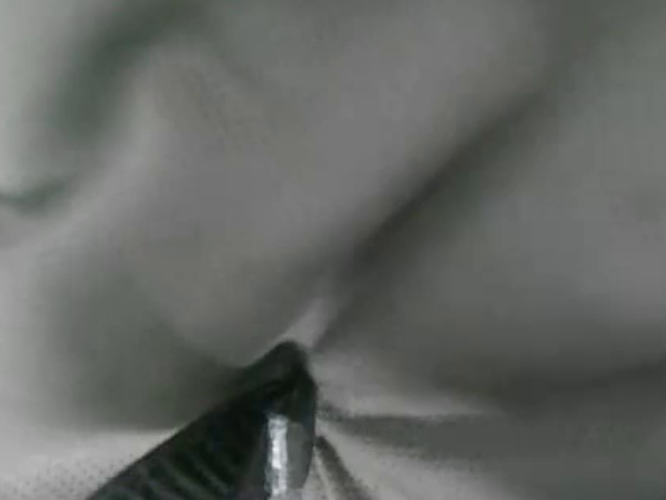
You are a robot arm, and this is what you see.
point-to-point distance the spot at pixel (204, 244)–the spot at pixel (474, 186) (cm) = 4
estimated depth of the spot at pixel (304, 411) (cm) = 12
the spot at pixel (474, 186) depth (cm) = 11
